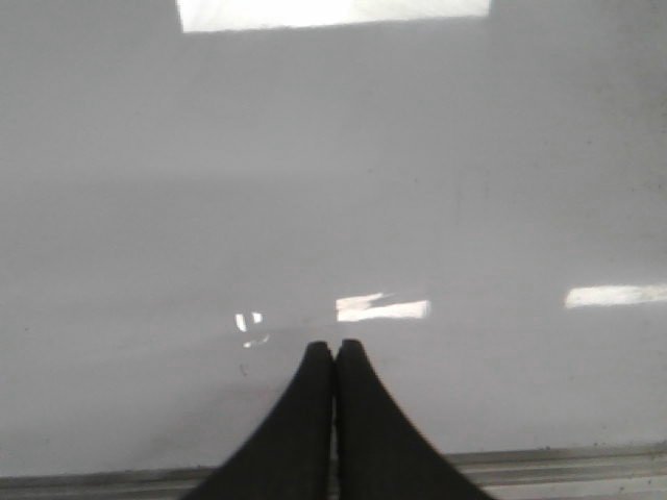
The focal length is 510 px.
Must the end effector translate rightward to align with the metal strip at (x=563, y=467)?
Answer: yes
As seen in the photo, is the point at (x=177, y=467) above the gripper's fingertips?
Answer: no
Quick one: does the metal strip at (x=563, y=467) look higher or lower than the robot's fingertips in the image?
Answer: lower
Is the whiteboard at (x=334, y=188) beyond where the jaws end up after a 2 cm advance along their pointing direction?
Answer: yes
